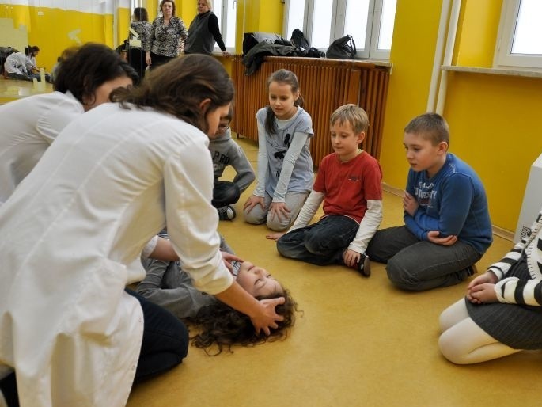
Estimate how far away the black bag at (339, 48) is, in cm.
405.1
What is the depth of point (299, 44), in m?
4.785
